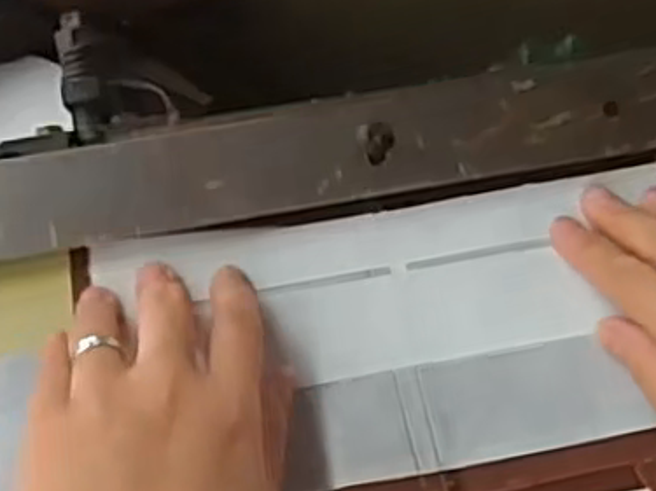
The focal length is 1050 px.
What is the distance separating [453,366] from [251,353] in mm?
75

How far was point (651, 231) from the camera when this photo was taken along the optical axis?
1.189ft

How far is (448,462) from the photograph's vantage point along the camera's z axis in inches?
13.64

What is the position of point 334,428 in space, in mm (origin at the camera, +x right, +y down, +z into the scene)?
(2, 60, 352)

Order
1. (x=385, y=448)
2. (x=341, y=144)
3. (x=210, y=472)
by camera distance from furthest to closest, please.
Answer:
(x=341, y=144), (x=385, y=448), (x=210, y=472)

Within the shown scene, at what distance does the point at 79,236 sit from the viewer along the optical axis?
1.244 feet

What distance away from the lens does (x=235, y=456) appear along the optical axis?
0.303m

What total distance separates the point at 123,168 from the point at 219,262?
4.9 cm

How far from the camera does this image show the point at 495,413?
35.6 centimetres

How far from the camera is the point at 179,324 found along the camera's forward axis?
326 millimetres

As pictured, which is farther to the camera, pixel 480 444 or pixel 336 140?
pixel 336 140

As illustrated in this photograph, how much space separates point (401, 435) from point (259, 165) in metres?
0.109

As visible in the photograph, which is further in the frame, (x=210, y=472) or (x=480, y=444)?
(x=480, y=444)

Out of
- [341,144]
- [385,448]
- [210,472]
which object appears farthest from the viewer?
[341,144]

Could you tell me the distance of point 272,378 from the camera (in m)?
0.350

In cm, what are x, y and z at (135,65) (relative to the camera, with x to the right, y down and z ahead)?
(-10.7, -10.0, 57.5)

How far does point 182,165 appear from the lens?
37.8 cm

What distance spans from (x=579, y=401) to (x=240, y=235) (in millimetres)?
135

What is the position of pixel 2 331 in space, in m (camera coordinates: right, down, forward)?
(-0.115, 0.030, 0.373)

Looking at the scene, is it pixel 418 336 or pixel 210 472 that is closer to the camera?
pixel 210 472

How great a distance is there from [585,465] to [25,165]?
0.219 m

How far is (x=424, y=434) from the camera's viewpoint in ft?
1.152

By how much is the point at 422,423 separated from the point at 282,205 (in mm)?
93
